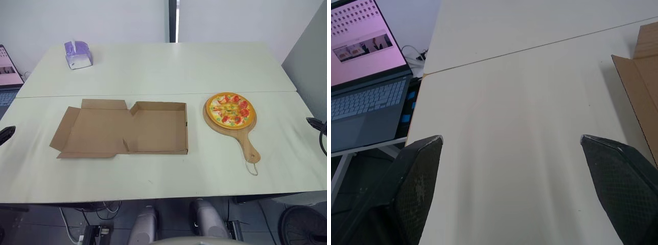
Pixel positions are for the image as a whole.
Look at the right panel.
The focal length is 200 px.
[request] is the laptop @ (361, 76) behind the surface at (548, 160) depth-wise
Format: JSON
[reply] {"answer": true}
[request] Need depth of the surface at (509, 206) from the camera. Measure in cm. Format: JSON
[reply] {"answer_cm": 18.1}
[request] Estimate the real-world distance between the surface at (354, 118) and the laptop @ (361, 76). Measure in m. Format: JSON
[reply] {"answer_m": 0.150}
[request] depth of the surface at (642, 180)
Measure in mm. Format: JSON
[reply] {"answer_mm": 60}
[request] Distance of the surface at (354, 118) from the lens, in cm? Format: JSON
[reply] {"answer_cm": 59.1}
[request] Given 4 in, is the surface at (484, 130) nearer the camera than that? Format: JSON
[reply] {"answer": false}
